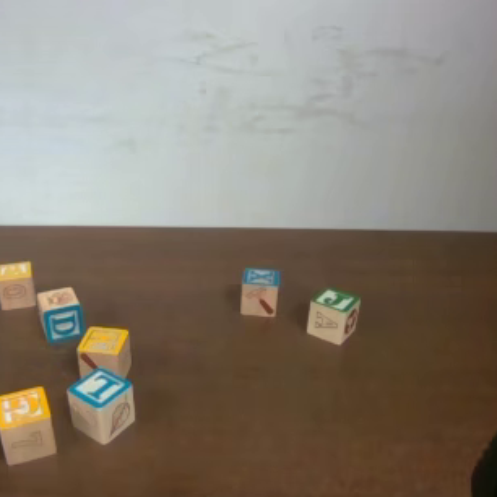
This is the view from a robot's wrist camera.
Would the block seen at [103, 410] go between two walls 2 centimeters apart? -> No.
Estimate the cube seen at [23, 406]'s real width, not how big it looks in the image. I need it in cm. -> It measures about 2.9 centimeters.
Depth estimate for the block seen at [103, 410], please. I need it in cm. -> Looks like 31.9 centimeters.
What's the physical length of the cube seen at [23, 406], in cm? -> That's around 4.2 centimeters.
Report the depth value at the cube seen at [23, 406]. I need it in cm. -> Its depth is about 32.0 centimeters.
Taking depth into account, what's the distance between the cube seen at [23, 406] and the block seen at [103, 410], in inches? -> Estimated: 1.9 inches.
